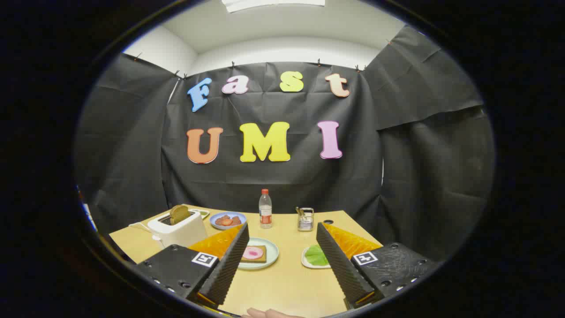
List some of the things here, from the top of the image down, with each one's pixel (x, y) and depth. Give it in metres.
1. colorful foam letter: [291, 81]; 0.988 m
2. colorful foam letter: [336, 82]; 0.983 m
3. colorful foam letter: [237, 84]; 0.974 m
4. colorful foam letter: [196, 92]; 0.953 m
5. colorful foam letter: [275, 138]; 0.995 m
6. colorful foam letter: [330, 150]; 0.989 m
7. colorful foam letter: [193, 154]; 0.945 m
8. plastic bottle: [265, 202]; 0.635 m
9. bread slice: [178, 213]; 0.332 m
10. metal utensil holder: [305, 221]; 0.629 m
11. round plate: [272, 251]; 0.407 m
12. green lettuce: [314, 255]; 0.380 m

